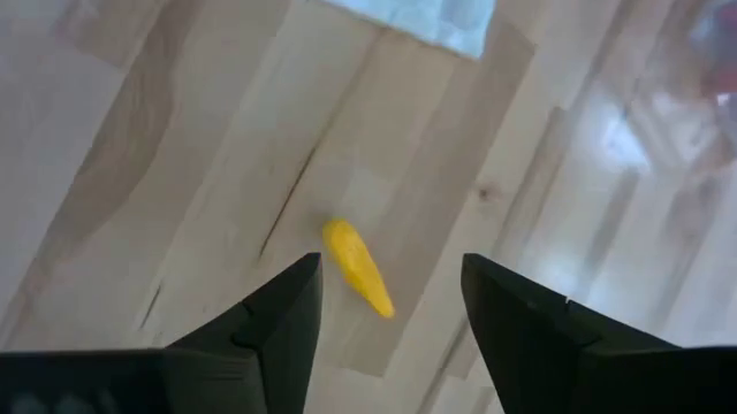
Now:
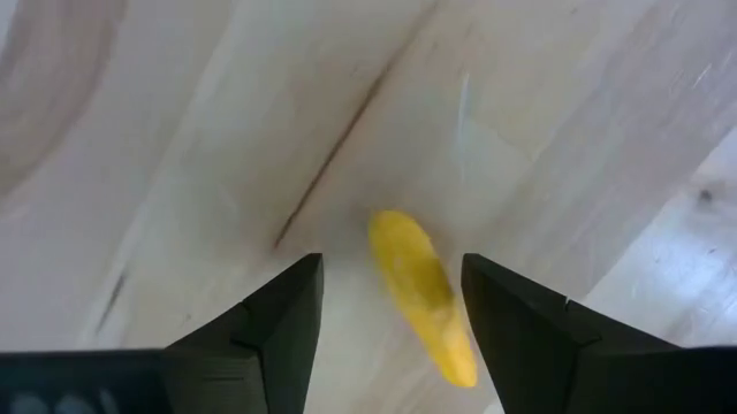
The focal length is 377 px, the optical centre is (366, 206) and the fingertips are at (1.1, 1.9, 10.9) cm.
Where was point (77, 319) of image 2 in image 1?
[128, 317]
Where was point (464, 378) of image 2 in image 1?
[389, 310]
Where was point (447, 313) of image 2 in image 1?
[373, 273]
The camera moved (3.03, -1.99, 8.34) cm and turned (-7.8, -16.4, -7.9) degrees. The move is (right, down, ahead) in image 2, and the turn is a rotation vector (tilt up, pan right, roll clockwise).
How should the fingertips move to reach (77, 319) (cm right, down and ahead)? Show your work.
In image 1: (128, 317)
Lens distortion: small
Without the rotation = (128, 317) rotated by (7.8, 16.4, 7.9) degrees = (255, 231)
Disparity in x = 255 − 77 = 178 px
Pixels from centre = 255 − 366 = -111 px
Depth = (focal length × move right − pixels from centre × move ahead) / disparity = (377 × 3.03 − (-111) × 8.34) / 178 = (1142.31 − (-925.74)) / 178 = 2068.05 / 178 = 11.6 cm
Right of the camera = (x − centre x) × depth / focal length = (77 − 366) × 11.6 / 377 = -8.9 cm
Down from the camera = (y − centre y) × depth / focal length = (319 − 206) × 11.6 / 377 = 3.5 cm
From the fingertips = (right, down, depth) − fingertips = (-8.9, 3.5, 11.6) − (1.1, 1.9, 10.9) = (-10.0, 1.6, 0.7) cm
Would the fingertips close on that exact spot? no
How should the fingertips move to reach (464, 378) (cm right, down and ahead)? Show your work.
In image 1: (389, 310)
Lens distortion: small
Without the rotation = (389, 310) rotated by (7.8, 16.4, 7.9) degrees = (488, 270)
Disparity in y = 270 − 378 = -108 px
Pixels from centre = 270 − 206 = 64 px
Depth = (focal length × move down − pixels from centre × move ahead) / disparity = (377 × (-1.99) − 64 × 8.34) / (-108) = (-750.23 − 533.76) / (-108) = -1283.99 / (-108) = 11.9 cm
Right of the camera = (x − centre x) × depth / focal length = (464 − 366) × 11.9 / 377 = 3.1 cm
Down from the camera = (y − centre y) × depth / focal length = (378 − 206) × 11.9 / 377 = 5.4 cm
From the fingertips = (right, down, depth) − fingertips = (3.1, 5.4, 11.9) − (1.1, 1.9, 10.9) = (2.0, 3.5, 1.0) cm
Would the fingertips close on that exact spot? no
